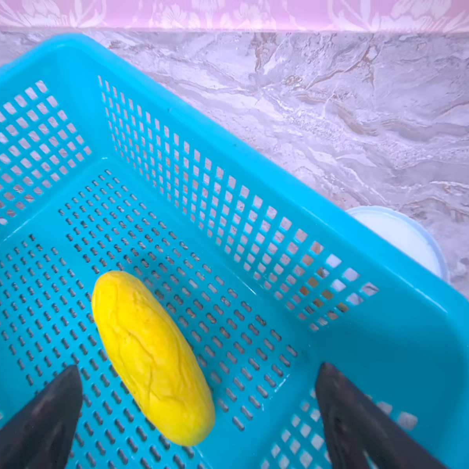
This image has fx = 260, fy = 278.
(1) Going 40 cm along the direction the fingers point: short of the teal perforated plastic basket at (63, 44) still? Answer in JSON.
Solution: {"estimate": false}
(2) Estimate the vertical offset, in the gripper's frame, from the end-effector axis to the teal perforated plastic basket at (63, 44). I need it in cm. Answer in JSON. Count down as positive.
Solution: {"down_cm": -11.7}
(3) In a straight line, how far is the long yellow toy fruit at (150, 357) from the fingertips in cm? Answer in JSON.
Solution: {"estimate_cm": 8.4}
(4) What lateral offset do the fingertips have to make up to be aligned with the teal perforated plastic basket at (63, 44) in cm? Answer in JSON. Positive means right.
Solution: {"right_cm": -10.8}
